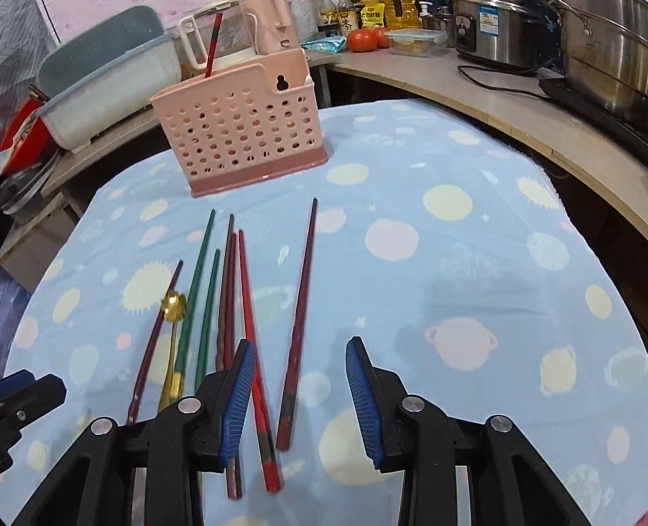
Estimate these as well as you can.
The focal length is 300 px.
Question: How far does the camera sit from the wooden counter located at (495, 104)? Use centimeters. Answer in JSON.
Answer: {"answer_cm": 39.5}

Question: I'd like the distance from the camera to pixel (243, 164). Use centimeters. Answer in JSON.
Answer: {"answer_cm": 34.7}

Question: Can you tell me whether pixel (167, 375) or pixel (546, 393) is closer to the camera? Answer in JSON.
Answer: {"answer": "pixel (546, 393)"}

